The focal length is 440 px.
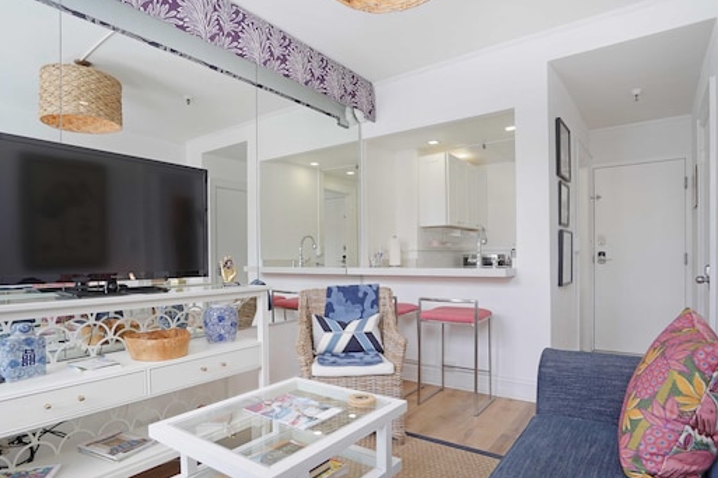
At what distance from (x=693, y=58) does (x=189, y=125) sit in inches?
136

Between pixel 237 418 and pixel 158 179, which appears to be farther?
pixel 158 179

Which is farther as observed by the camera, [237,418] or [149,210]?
[149,210]

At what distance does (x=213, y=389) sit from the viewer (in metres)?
2.57

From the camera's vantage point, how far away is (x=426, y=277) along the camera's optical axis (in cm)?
373

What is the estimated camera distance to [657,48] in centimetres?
307

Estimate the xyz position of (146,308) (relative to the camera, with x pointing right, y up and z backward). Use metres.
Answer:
(-1.07, -0.35, -2.16)

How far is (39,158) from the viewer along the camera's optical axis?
1.79 metres

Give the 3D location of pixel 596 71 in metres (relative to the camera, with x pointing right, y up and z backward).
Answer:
(1.77, 1.24, -3.43)

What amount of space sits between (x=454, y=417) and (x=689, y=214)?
3.38m

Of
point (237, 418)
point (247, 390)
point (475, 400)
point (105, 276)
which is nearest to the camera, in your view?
point (237, 418)

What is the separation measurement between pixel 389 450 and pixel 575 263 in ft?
10.5

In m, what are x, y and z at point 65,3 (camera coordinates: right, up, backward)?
(-1.32, 1.05, -1.99)

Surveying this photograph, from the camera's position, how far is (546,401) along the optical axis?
1.74 m

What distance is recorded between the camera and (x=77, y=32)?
203cm

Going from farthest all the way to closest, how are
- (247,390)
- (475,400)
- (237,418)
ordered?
(475,400) > (247,390) > (237,418)

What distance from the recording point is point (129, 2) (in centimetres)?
216

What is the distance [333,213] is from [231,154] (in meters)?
1.31

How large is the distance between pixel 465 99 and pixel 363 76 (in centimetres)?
90

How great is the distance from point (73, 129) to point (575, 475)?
230 centimetres

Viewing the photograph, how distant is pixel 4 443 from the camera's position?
5.66 feet

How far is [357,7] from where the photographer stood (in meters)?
2.10

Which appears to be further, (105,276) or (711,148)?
(711,148)
